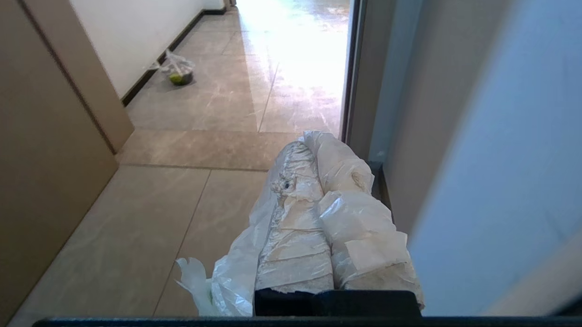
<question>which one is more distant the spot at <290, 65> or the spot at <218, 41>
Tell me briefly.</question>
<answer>That would be the spot at <218, 41>.</answer>
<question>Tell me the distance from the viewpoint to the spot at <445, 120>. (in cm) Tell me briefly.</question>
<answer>I'd estimate 63 cm.</answer>
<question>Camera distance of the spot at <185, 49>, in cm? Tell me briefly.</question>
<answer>215 cm from the camera.</answer>
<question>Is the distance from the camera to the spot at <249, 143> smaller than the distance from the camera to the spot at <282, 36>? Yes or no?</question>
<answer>yes</answer>
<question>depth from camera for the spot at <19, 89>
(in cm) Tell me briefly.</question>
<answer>The depth is 87 cm.</answer>
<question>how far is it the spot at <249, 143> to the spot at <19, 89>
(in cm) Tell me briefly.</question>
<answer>Around 79 cm, point to point.</answer>
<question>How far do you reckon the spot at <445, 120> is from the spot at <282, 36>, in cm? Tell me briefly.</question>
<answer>Close to 187 cm.</answer>
